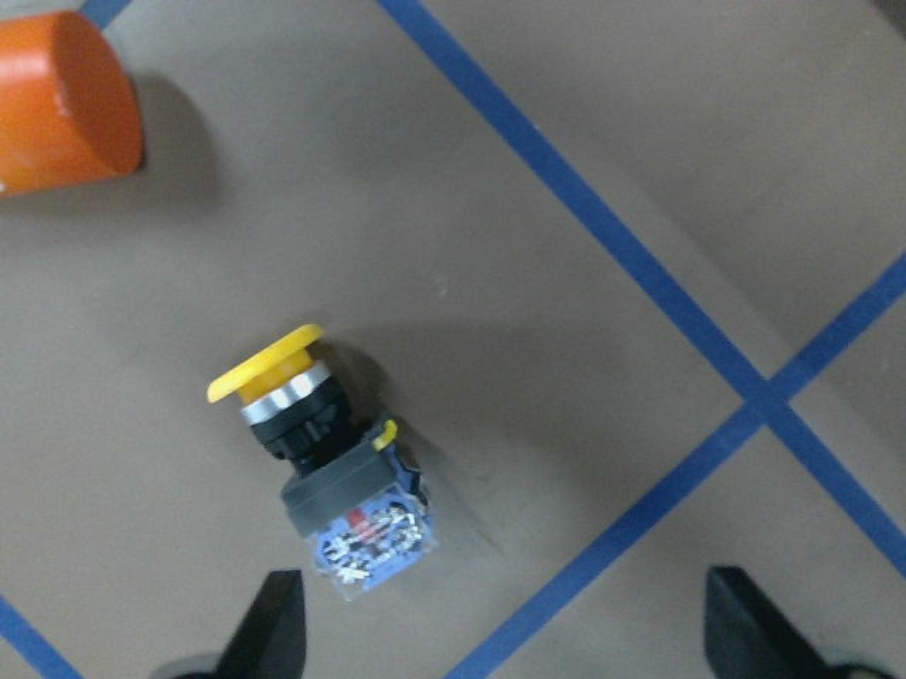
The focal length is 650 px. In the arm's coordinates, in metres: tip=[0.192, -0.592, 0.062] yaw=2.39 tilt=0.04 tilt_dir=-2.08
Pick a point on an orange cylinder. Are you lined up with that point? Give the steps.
Orange cylinder: pixel (64, 101)
Where the gripper would land: (495, 503)
Error right in the picture: about -0.113 m
Error up in the picture: about 0.120 m
Picture right, in the arm's axes = (cos(yaw), sin(yaw)) = (cos(2.39), sin(2.39)) = (-0.731, 0.683)
Picture up, in the arm's axes = (-sin(yaw), cos(yaw)) = (-0.683, -0.731)
Move = error right * picture right + error up * picture up = -0.113 * (-0.731, 0.683) + 0.120 * (-0.683, -0.731) = (0.001, -0.165) m
New position = tip + move = (0.192, -0.592) + (0.001, -0.165) = (0.193, -0.757) m
Length of the move = sqrt(0.001^2 + (-0.165)^2) = 0.165 m
Lined up (within 0.02 m)? 0.165 >= 0.02, so no
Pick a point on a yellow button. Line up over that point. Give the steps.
Yellow button: pixel (319, 460)
Where the gripper would land: (495, 503)
Error right in the picture: about -0.052 m
Error up in the picture: about 0.022 m
Picture right, in the arm's axes = (cos(yaw), sin(yaw)) = (cos(2.39), sin(2.39)) = (-0.731, 0.683)
Picture up, in the arm's axes = (-sin(yaw), cos(yaw)) = (-0.683, -0.731)
Move = error right * picture right + error up * picture up = -0.052 * (-0.731, 0.683) + 0.022 * (-0.683, -0.731) = (0.023, -0.052) m
New position = tip + move = (0.192, -0.592) + (0.023, -0.052) = (0.215, -0.644) m
Length of the move = sqrt(0.023^2 + (-0.052)^2) = 0.057 m
Lined up before moving (within 0.02 m)? 0.057 >= 0.02, so no
